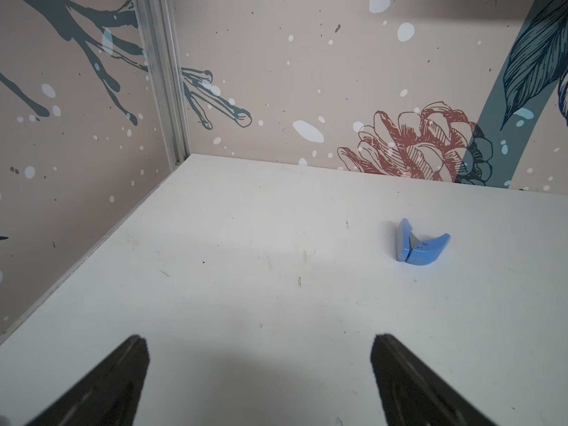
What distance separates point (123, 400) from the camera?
About 0.077m.
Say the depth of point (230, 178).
About 0.408m.
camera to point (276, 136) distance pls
About 0.481m.
